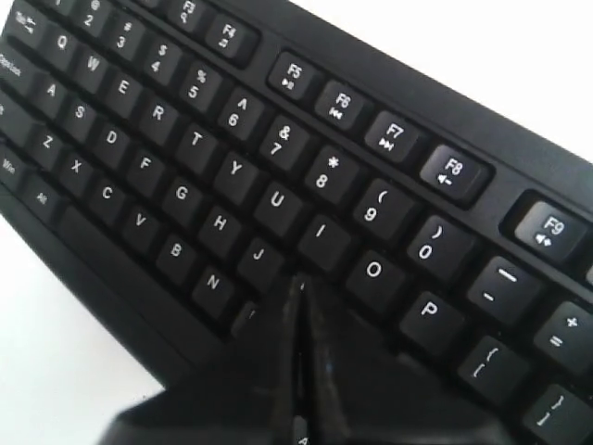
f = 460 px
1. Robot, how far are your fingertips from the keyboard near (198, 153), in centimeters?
7.6cm.
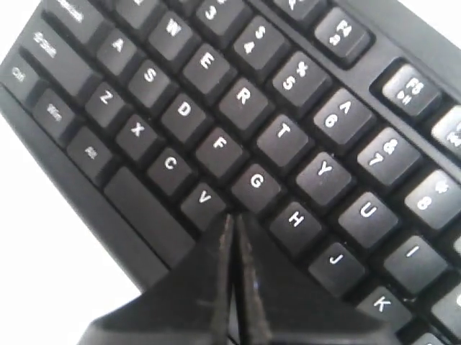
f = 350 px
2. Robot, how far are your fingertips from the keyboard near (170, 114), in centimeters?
5.9cm.
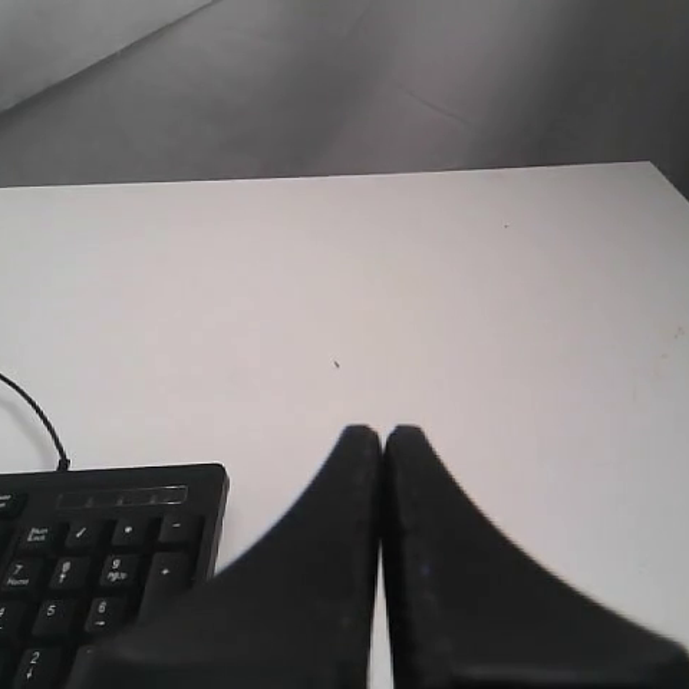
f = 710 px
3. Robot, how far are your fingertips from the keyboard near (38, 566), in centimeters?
22.9cm.
